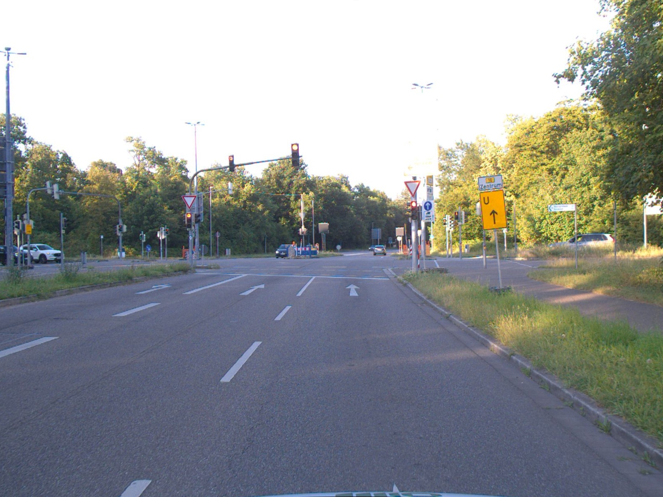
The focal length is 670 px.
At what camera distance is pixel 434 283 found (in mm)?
20097

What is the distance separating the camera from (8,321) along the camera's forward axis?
1299 centimetres

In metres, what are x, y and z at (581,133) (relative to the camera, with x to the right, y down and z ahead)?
(26.55, -11.59, 70.07)

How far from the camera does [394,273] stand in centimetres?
3076

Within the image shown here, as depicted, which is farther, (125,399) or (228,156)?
(228,156)

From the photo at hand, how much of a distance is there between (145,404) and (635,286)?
14381 mm

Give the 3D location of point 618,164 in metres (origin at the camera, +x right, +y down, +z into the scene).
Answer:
(7.73, -2.15, 17.78)

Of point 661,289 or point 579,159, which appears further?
point 579,159

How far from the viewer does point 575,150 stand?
65.8 meters

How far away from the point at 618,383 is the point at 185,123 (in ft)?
236

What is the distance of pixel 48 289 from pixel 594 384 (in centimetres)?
1598

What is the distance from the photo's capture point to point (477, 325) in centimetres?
1173

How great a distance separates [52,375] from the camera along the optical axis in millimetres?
7781

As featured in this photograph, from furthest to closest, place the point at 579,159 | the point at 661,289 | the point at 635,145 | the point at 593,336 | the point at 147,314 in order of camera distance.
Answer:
the point at 579,159, the point at 635,145, the point at 661,289, the point at 147,314, the point at 593,336

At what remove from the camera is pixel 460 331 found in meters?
11.7

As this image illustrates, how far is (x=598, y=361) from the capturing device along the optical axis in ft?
24.0

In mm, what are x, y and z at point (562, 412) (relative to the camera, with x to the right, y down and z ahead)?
(2134, 1445, 6110)

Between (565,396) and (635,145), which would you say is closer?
(565,396)

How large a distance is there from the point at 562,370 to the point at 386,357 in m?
2.41

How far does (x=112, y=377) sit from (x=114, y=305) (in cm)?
894

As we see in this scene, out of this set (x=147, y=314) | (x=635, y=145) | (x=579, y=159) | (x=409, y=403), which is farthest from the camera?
(x=579, y=159)

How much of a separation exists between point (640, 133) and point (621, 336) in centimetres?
1019

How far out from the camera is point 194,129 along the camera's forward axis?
2939 inches
